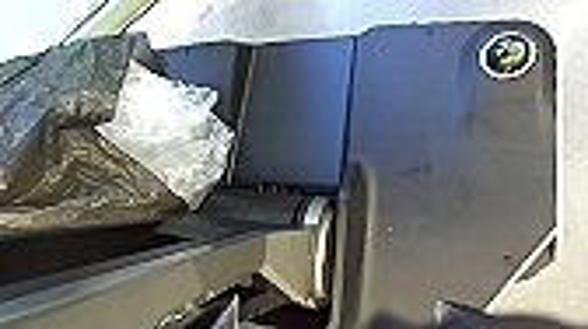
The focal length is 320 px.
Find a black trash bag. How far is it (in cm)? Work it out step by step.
Pixel: (75, 183)
Endpoints: (77, 42), (93, 220)
Apparent size = √((93 − 77)² + (220 − 42)²) = 179 px
Physical size ≈ 17.1 cm
Depth = focal length × physical size / apparent size = 320 × 17.1 / 179 = 30.6 cm
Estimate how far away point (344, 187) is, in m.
0.39
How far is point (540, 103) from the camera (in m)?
0.34
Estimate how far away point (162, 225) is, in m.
0.32
